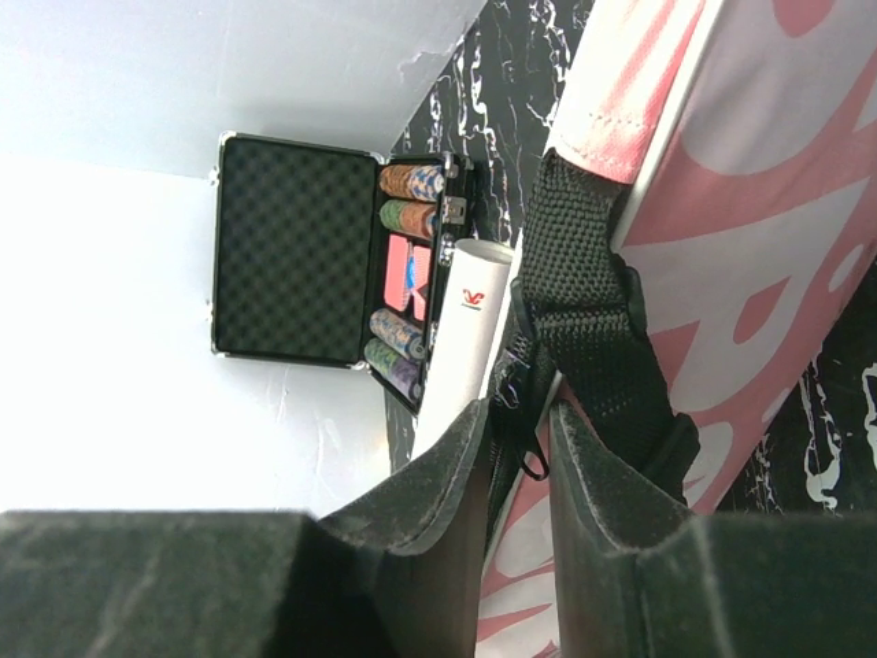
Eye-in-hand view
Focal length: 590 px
After the wrist spins the camera 360 degrees about its viewing axis, where does the black strap located at (578, 322) appear, right or left?
Right
If only the gripper can be moved, which way, left or right, should it go in the camera image to line up with the white cylinder located at (474, 291)?
Left
To centre the black strap located at (578, 322) in the next shot, should the wrist yaw left or right?
Right
If someone said the black strap located at (578, 322) is farther from the camera than the white cylinder located at (474, 291), would they be right or wrong?
Wrong
